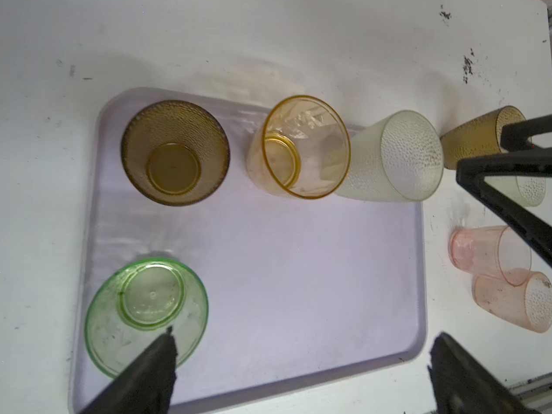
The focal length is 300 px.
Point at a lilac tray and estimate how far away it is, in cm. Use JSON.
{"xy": [310, 270], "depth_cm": 33.5}
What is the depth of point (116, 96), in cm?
26.8
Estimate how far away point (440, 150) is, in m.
0.287
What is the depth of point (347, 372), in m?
0.336
